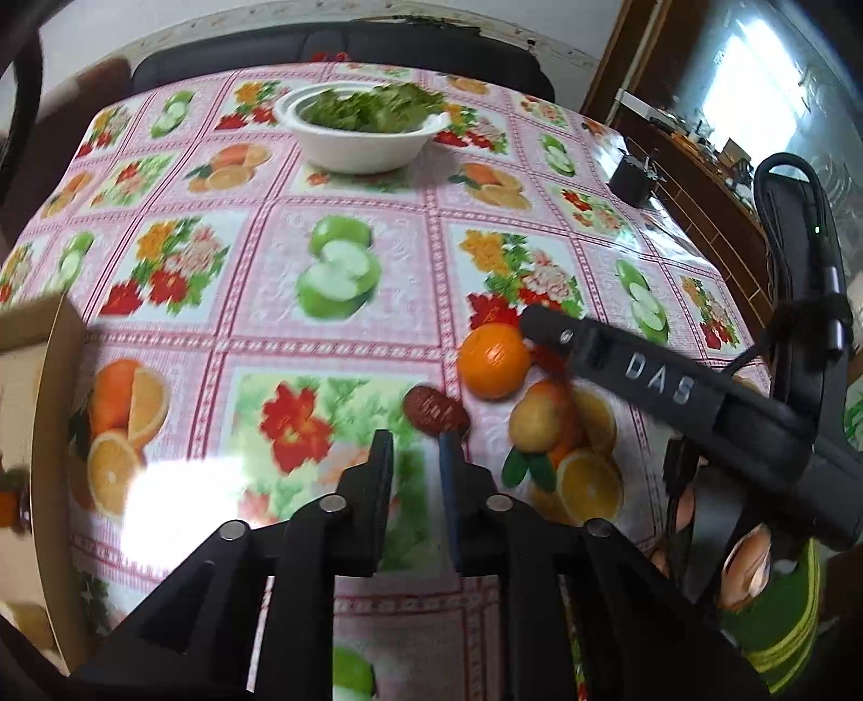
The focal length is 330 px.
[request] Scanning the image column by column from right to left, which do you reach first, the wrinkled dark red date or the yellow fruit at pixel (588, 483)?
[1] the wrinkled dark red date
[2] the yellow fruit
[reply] [2] the yellow fruit
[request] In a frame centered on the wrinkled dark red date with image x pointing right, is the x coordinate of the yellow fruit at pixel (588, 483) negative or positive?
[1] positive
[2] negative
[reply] [1] positive
